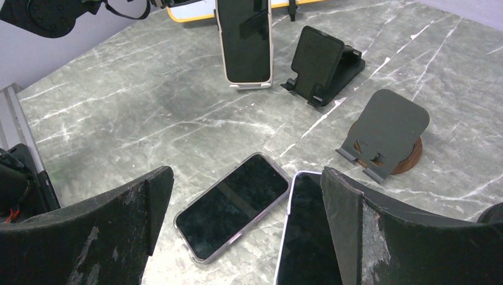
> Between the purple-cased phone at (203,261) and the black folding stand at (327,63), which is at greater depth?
The black folding stand
